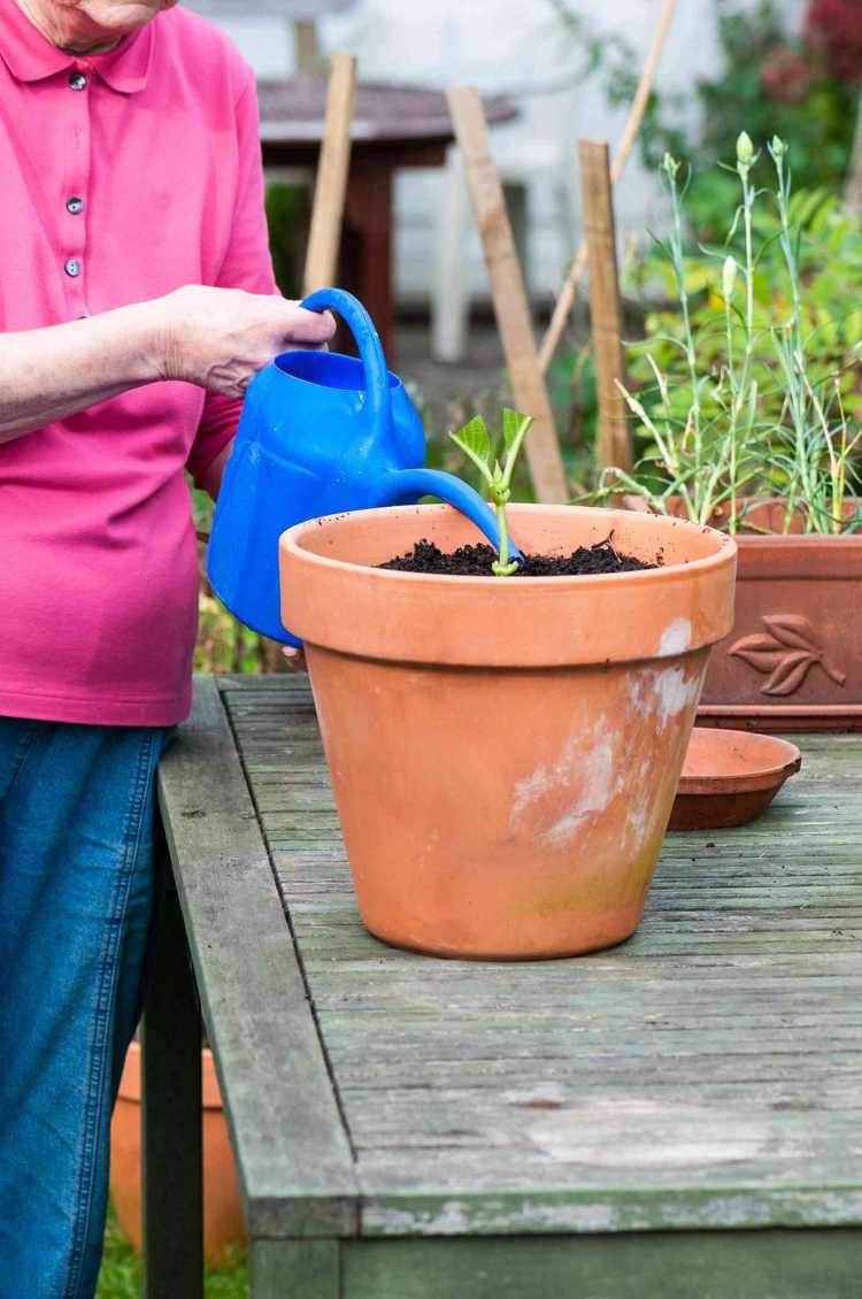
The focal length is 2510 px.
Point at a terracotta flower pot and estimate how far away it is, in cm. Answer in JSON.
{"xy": [502, 720], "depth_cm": 153.6}
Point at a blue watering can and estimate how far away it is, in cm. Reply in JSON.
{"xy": [318, 462], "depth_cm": 183.6}
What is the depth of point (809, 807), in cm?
190.2
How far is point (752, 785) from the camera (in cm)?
182.9
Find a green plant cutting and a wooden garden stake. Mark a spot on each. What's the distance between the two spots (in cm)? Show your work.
Green plant cutting: pixel (498, 473), depth ≈ 164.9 cm
Wooden garden stake: pixel (509, 293), depth ≈ 311.4 cm
Gap in the image plane ≈ 33.0 cm
Depth gap = 311.4 − 164.9 = 146.5 cm
Straight-line distance = √(gap in the image plane² + depth gap²) = √(33.0² + 146.5²) = 150.2 cm
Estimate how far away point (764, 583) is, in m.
2.097
